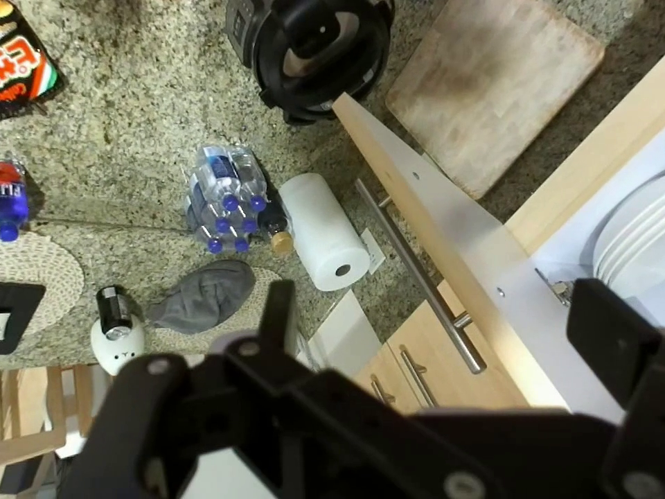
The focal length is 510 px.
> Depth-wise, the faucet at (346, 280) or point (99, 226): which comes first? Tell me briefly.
I can't answer that: there isn't a faucet in the photo.
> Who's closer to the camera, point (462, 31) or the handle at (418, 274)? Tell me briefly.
Going with the handle at (418, 274).
